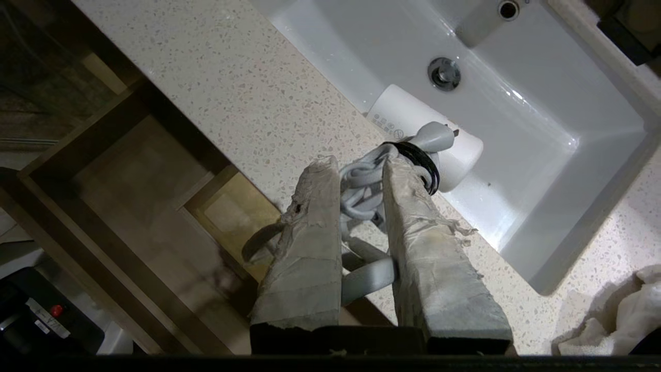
How far does the camera sit from the surface at (x=463, y=94)? Roughly is fine.
around 54 cm
Along the viewing direction, how far away is the surface at (x=29, y=37)? Roughly is fine.
around 61 cm
From the camera's point of view, which is nearer: the surface at (x=639, y=293) or the surface at (x=142, y=103)?
the surface at (x=639, y=293)
How far is the surface at (x=29, y=37) to the surface at (x=142, y=103)? Roughly is fine.
around 22 cm
Estimate the distance from the camera to the surface at (x=57, y=164). Roughly is fine.
around 72 cm
Need depth of the surface at (x=620, y=185) from the camera. Roughly is fine.
around 40 cm
